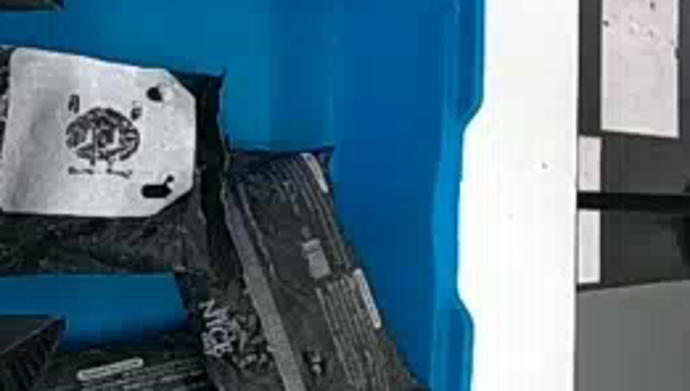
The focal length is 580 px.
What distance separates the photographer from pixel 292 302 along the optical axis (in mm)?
218

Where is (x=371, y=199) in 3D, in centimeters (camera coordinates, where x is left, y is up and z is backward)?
(-1.1, -0.1, -27.2)

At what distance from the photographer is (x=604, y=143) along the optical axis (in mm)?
1722

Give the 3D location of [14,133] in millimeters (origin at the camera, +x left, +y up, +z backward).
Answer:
(108, 20, -174)

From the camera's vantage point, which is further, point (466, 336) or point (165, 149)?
point (466, 336)

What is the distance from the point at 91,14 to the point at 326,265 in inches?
5.54

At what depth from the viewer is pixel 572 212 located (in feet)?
1.344

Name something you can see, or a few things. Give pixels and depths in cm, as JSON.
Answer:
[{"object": "white-labelled black packet", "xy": [104, 136], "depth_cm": 19.0}, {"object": "silver-striped packet", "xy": [300, 305], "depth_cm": 21.8}]

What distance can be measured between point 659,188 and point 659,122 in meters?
0.203

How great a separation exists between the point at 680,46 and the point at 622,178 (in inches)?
20.73

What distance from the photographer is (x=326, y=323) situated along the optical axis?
221 millimetres

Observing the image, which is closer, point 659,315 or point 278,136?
point 278,136

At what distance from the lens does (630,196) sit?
4.762 feet

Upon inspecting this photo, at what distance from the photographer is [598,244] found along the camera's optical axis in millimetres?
1721

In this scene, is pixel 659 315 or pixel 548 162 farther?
pixel 659 315

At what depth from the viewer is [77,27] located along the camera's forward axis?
219 mm

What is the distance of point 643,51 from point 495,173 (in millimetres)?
1713

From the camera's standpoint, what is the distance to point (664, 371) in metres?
1.899
